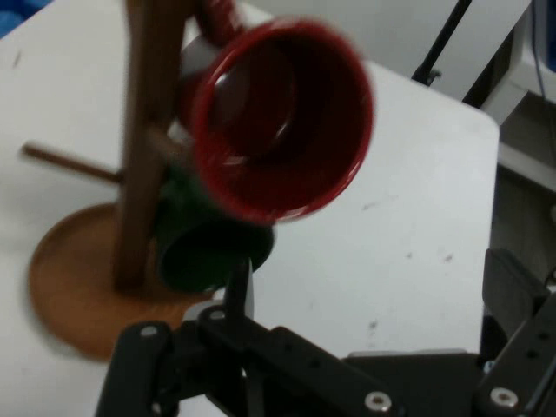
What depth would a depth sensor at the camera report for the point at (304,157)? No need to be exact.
Roughly 0.32 m
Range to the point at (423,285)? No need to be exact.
Roughly 0.53 m
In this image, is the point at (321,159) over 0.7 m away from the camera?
No
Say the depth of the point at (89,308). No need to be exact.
Roughly 0.40 m
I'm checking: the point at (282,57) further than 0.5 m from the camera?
No
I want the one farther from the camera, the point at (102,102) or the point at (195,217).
The point at (102,102)
